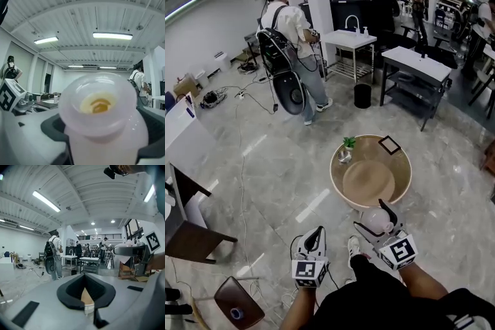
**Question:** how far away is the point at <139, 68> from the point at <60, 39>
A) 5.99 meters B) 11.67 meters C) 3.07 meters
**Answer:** C

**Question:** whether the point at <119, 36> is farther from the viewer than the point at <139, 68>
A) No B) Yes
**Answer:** B

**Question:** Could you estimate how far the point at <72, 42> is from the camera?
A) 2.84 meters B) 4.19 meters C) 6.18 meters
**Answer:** A

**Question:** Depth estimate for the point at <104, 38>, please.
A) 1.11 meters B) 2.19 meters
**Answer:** B

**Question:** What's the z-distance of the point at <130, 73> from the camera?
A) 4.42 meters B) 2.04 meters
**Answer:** A

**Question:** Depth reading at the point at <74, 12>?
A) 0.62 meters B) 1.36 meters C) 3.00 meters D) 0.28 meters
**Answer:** B

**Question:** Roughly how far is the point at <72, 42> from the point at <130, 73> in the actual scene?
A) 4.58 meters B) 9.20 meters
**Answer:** A

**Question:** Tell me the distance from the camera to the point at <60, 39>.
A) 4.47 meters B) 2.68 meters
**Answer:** B

